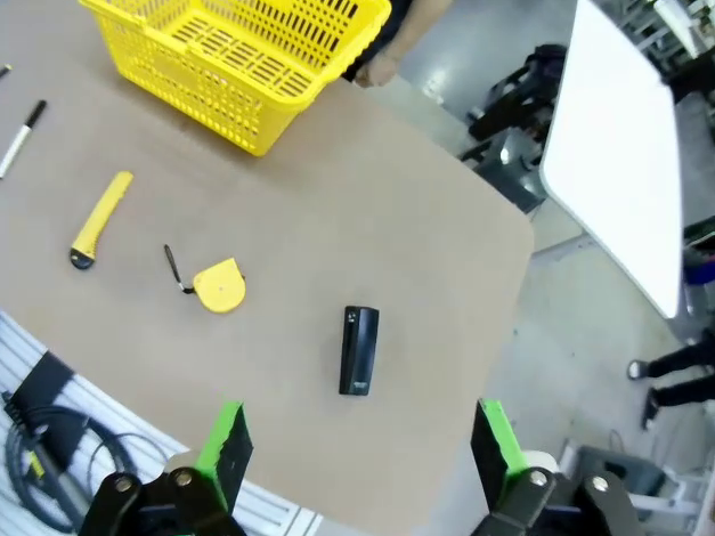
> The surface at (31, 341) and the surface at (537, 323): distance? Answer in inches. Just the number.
76.3
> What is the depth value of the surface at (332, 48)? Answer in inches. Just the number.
22.6
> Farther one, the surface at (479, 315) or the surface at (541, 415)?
surface at (541, 415)
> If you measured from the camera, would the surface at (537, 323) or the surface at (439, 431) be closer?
surface at (439, 431)
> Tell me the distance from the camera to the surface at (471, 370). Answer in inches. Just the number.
23.8
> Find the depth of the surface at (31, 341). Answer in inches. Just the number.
19.9
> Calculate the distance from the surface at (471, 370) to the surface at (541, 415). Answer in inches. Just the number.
56.8
